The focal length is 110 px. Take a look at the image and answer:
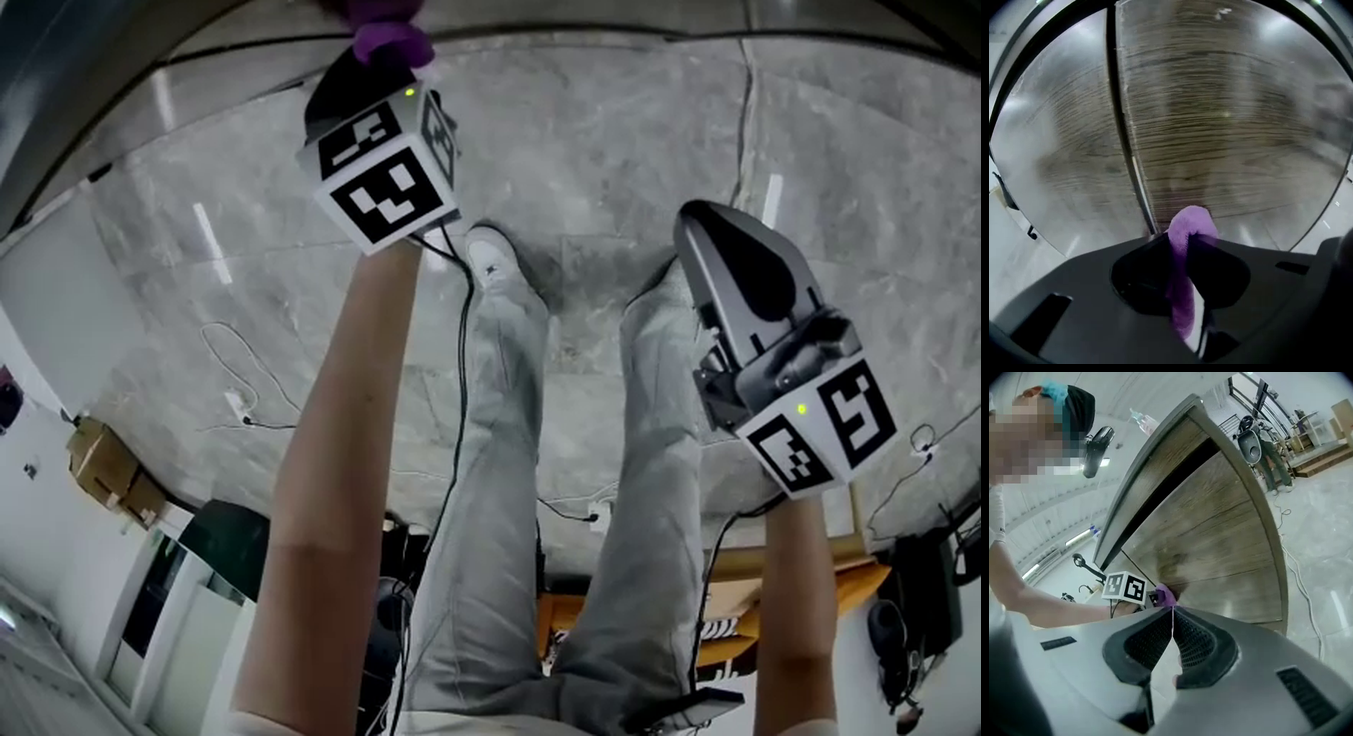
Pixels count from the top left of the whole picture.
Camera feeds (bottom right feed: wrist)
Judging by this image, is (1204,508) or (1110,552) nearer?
(1204,508)

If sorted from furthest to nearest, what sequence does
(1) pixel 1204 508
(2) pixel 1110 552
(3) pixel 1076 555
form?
1. (3) pixel 1076 555
2. (2) pixel 1110 552
3. (1) pixel 1204 508

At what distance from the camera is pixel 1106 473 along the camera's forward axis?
7.724 feet

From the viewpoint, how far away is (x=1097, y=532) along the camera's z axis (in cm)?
58.6

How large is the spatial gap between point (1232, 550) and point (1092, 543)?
5692 millimetres

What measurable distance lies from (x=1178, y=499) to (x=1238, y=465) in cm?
10.4

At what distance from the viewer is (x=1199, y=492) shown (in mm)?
151

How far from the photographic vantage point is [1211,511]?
160 mm

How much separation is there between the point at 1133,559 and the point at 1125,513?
0.522 feet

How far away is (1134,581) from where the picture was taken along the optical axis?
0.235 metres

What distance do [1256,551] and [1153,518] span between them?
8.05 inches

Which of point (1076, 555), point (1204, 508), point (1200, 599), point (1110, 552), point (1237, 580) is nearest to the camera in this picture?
point (1204, 508)

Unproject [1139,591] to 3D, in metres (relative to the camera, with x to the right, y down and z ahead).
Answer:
(-0.072, 0.085, 0.234)

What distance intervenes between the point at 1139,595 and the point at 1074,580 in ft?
16.987

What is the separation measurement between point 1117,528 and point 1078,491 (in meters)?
3.210

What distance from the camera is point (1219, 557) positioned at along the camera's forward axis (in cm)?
20.1

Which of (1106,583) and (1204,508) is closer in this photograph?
(1204,508)

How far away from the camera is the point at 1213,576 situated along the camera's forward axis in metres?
0.237

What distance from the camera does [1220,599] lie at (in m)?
0.272

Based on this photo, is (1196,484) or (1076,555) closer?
(1196,484)

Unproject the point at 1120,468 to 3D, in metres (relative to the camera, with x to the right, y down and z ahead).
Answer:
(-1.506, -2.535, 2.550)

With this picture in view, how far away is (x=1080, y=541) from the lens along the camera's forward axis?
3.982 m

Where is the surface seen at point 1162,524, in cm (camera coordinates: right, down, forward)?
(-1.9, -6.0, 21.9)
